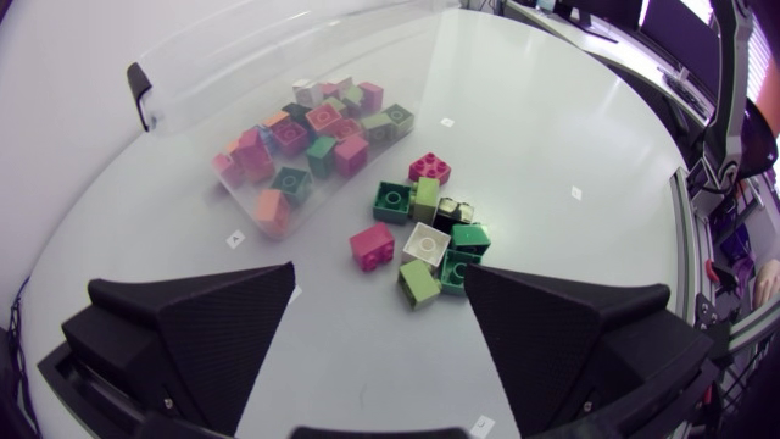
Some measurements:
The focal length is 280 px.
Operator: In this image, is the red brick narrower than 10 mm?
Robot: no
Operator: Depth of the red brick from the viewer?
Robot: 214 mm
